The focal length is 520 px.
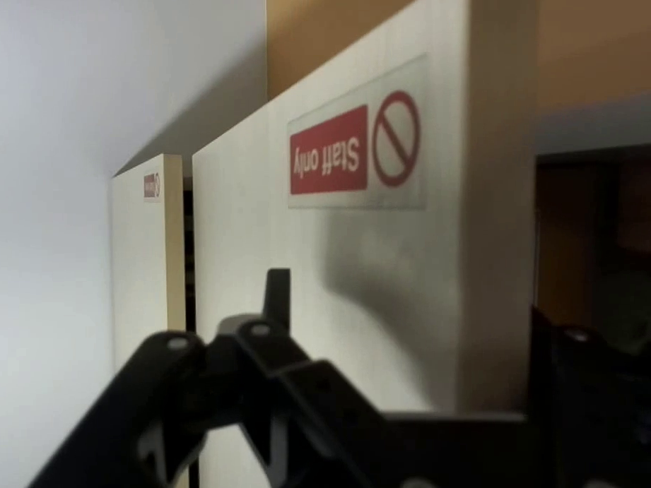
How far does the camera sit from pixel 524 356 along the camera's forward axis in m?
0.12

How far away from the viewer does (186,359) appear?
0.11 meters

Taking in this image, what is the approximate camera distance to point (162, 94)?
96.9 centimetres

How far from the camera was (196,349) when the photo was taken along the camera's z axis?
11.2 cm

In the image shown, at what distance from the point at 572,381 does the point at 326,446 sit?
0.05m

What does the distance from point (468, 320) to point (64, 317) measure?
3.104 ft

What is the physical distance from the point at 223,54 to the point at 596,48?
2.463 ft

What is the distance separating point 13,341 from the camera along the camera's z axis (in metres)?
0.87

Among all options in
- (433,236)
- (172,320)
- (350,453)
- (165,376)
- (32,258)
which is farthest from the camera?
(32,258)

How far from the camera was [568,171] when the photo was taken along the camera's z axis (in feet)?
0.70

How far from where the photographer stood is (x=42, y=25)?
0.86 meters

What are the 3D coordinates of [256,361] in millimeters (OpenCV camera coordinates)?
(-15, 25, 110)

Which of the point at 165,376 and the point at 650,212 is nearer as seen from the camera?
the point at 165,376

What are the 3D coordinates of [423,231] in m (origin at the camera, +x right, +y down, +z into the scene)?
(0.024, -0.003, 0.128)

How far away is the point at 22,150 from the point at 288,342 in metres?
0.91

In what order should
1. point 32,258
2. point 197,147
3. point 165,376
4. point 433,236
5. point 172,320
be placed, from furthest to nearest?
point 197,147 → point 32,258 → point 172,320 → point 433,236 → point 165,376

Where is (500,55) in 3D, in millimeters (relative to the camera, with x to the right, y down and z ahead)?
(37, -40, 113)

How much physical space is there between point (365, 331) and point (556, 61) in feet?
1.40

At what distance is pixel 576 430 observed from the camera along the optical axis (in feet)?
0.29

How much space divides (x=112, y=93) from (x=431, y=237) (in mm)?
938

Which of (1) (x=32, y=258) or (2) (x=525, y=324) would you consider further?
(1) (x=32, y=258)

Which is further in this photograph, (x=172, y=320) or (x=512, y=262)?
(x=172, y=320)

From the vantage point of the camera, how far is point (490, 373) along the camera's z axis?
0.394 ft
